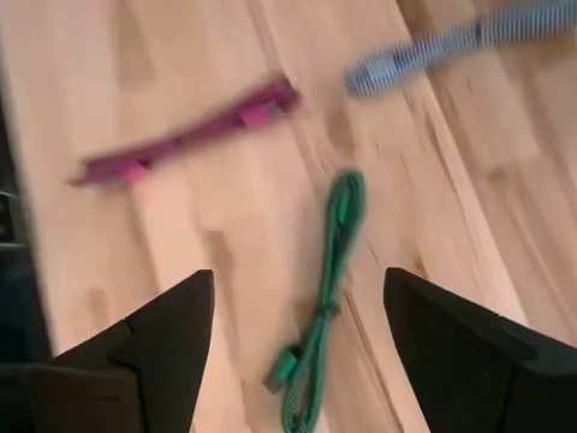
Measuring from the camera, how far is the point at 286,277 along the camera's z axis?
0.845 feet

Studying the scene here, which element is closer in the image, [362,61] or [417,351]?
[417,351]

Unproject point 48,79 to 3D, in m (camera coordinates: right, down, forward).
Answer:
(-0.198, -0.112, 0.309)

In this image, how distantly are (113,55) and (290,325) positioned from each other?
246 millimetres

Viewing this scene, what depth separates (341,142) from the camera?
26.0cm

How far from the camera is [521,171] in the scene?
0.24m

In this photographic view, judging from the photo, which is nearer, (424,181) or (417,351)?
(417,351)

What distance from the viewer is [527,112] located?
9.55 inches

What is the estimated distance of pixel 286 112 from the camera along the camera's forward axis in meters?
0.27

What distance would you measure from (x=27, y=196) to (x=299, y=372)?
25.1 centimetres

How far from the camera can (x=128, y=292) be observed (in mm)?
276

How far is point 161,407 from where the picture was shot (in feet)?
0.22

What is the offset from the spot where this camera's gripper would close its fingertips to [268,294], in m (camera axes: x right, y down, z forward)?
(-0.018, 0.033, 0.149)

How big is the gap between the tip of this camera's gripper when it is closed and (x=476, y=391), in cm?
5.0

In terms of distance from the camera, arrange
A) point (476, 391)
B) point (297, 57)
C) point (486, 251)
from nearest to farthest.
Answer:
1. point (476, 391)
2. point (486, 251)
3. point (297, 57)

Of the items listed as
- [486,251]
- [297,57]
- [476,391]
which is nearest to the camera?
[476,391]

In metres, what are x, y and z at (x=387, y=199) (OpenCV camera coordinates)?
(0.062, -0.011, 0.251)

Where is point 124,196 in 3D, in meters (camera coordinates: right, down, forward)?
(-0.122, -0.015, 0.284)

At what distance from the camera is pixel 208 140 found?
0.28 meters

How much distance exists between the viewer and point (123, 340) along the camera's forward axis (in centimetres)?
6.3

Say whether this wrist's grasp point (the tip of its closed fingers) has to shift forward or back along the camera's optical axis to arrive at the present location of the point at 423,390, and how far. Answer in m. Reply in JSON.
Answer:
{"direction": "back", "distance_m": 0.022}

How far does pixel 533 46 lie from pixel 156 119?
0.832 feet

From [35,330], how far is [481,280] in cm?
31.6

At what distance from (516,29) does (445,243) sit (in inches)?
5.40

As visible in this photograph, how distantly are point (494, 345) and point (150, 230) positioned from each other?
0.819 feet

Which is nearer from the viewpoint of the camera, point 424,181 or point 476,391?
point 476,391

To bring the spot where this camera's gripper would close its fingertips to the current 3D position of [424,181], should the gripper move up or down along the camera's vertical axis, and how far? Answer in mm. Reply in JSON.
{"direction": "up", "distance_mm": 41}
